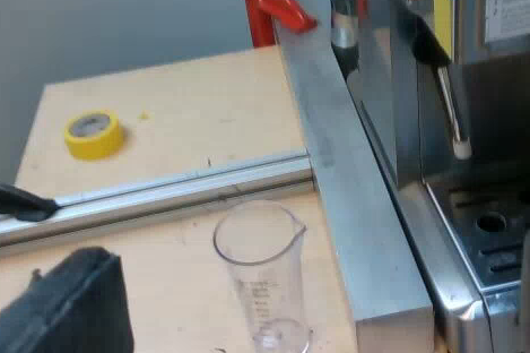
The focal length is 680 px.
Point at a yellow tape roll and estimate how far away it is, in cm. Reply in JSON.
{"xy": [92, 135], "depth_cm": 68.7}
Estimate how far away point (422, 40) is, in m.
0.45
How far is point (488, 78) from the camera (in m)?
0.48
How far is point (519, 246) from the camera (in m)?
0.46
